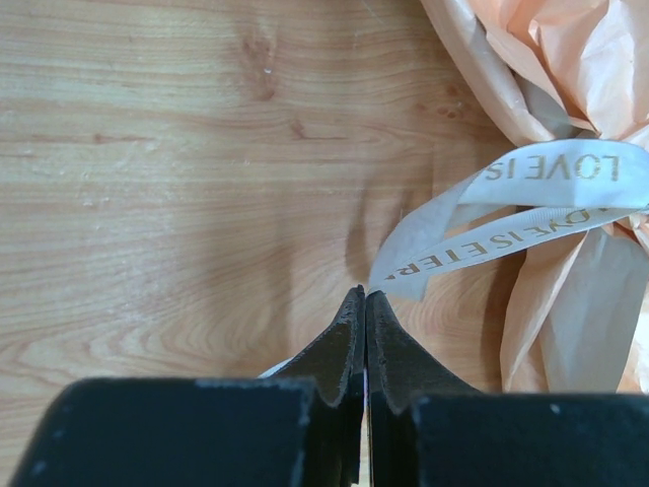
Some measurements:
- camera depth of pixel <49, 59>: 17 centimetres
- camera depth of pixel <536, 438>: 3 centimetres
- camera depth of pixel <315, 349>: 9 centimetres
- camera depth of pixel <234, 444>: 3 centimetres
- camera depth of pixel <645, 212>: 15 centimetres
